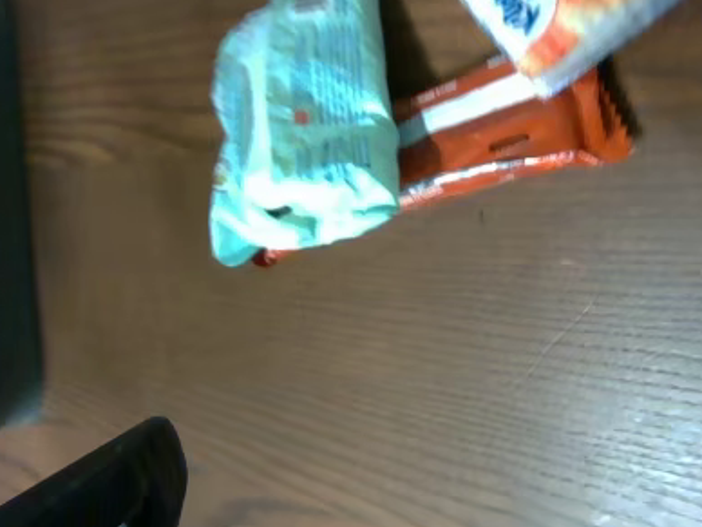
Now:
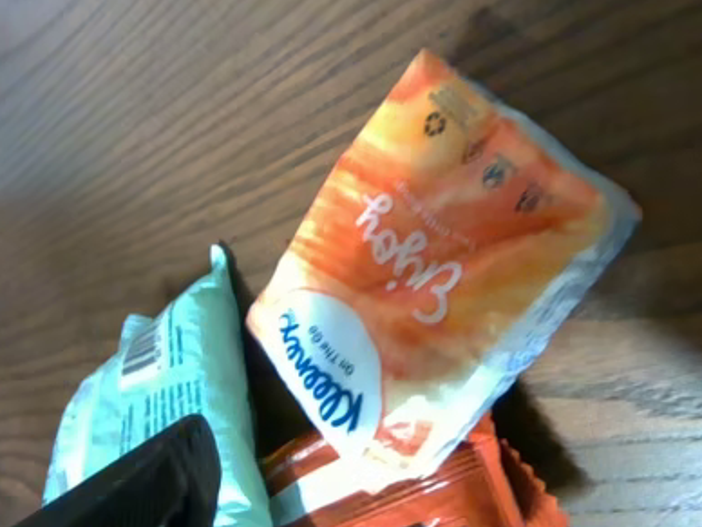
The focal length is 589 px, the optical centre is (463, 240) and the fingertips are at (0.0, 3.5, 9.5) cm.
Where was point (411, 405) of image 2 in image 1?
[571, 21]
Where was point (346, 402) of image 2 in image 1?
[526, 11]
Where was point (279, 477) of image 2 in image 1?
[404, 114]
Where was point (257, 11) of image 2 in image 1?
out of view
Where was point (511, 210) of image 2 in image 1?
out of view
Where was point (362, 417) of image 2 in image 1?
[536, 22]
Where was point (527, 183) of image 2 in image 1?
out of view
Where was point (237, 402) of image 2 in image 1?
[381, 52]
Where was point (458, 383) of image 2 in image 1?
[606, 14]
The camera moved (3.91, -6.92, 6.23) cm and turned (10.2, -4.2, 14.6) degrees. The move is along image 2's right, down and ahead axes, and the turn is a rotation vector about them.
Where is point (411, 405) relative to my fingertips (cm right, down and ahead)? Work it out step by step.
Match in image 1: (571, 21)
Lens distortion: small
Without the rotation = (571, 21) rotated by (-10.2, 4.2, -14.6) degrees = (565, 107)
Disparity in y = 107 − 405 = -298 px
Pixels from centre = 107 − 240 = -133 px
Depth = (focal length × move down − pixels from centre × move ahead) ÷ disparity = (589 × (-6.92) − (-133) × 6.23) ÷ (-298) = (-4075.88 − (-828.59)) ÷ (-298) = -3247.29 ÷ (-298) = 10.9 cm
Right of the camera = (x − centre x) × depth ÷ focal length = (411 − 463) × 10.9 ÷ 589 = -1.0 cm
Down from the camera = (y − centre y) × depth ÷ focal length = (405 − 240) × 10.9 ÷ 589 = 3.1 cm
Offset = (right, down, depth) − fingertips = (-1.0, 3.1, 10.9) − (0.0, 3.5, 9.5) = (-1.0, -0.4, 1.4) cm
Is that point where the fingertips would close? maybe
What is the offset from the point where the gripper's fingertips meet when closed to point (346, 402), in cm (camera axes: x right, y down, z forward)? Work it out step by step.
Match in image 1: (526, 11)
Lens distortion: small
Without the rotation = (526, 11) rotated by (-10.2, 4.2, -14.6) degrees = (521, 110)
Disparity in y = 110 − 402 = -292 px
Pixels from centre = 110 − 240 = -130 px
Depth = (focal length × move down − pixels from centre × move ahead) ÷ disparity = (589 × (-6.92) − (-130) × 6.23) ÷ (-292) = (-4075.88 − (-809.9)) ÷ (-292) = -3265.98 ÷ (-292) = 11.2 cm
Right of the camera = (x − centre x) × depth ÷ focal length = (346 − 463) × 11.2 ÷ 589 = -2.2 cm
Down from the camera = (y − centre y) × depth ÷ focal length = (402 − 240) × 11.2 ÷ 589 = 3.1 cm
Offset = (right, down, depth) − fingertips = (-2.2, 3.1, 11.2) − (0.0, 3.5, 9.5) = (-2.2, -0.4, 1.7) cm
Is that point where the fingertips would close? no
